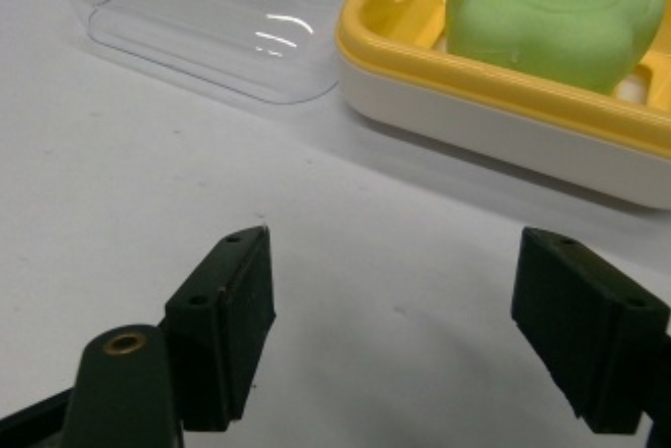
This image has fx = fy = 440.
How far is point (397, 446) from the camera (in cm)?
10.6
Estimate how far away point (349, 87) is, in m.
0.148
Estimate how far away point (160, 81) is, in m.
0.180
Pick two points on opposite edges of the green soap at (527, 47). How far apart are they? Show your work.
True size ≈ 5.9 cm
Endpoints: (448, 47), (647, 47)
Apparent size = 647 − 448 = 199 px
